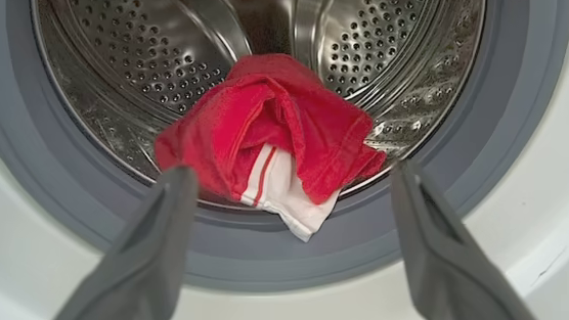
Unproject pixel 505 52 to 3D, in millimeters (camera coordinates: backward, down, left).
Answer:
(-284, -63, -131)

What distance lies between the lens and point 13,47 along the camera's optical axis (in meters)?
0.239

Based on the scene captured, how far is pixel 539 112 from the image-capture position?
0.943ft

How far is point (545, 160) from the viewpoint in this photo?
0.310 metres

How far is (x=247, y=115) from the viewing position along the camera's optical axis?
0.355m

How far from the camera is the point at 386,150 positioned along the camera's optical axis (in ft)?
1.320

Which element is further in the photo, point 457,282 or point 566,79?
point 566,79

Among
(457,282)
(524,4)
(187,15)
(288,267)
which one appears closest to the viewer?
(457,282)

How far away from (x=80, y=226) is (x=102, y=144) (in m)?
0.065

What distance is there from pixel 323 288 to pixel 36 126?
207 millimetres

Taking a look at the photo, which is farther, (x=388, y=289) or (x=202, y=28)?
(x=202, y=28)

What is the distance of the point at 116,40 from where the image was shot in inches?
19.62

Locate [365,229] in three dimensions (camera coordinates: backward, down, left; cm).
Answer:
(-34.7, 4.7, -5.6)

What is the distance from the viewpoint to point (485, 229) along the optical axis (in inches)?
13.19

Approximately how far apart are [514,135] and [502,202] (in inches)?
2.07

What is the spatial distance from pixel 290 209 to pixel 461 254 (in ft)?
0.976

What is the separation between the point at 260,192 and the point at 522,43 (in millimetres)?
197

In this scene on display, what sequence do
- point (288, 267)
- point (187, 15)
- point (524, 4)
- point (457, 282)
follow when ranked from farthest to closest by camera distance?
1. point (187, 15)
2. point (288, 267)
3. point (524, 4)
4. point (457, 282)

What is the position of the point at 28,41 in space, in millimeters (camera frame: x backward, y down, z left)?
(-256, -61, 132)

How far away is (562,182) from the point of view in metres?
0.320

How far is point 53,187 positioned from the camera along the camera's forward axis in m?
0.275

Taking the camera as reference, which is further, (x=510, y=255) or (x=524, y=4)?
(x=510, y=255)

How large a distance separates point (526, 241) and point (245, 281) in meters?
0.191
